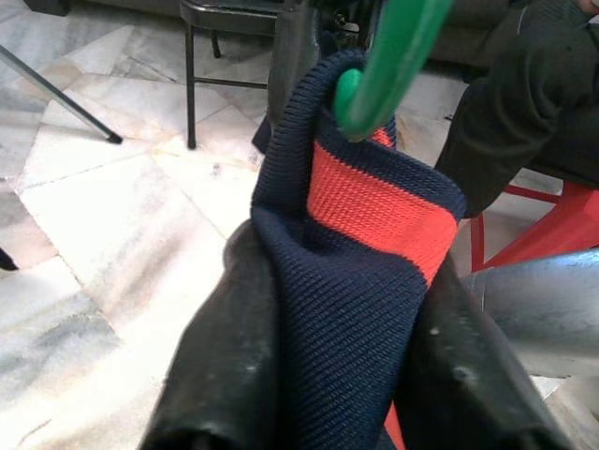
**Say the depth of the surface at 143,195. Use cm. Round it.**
The surface at 143,195 sits about 95 cm away.

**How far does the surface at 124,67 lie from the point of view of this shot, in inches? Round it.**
Maybe 47 in.

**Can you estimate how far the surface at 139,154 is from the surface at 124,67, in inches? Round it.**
Close to 15 in.

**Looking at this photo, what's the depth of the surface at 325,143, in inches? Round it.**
Estimated at 3 in.

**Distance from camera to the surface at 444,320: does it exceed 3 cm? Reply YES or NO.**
YES

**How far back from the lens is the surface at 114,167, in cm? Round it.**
Somewhere near 99 cm.

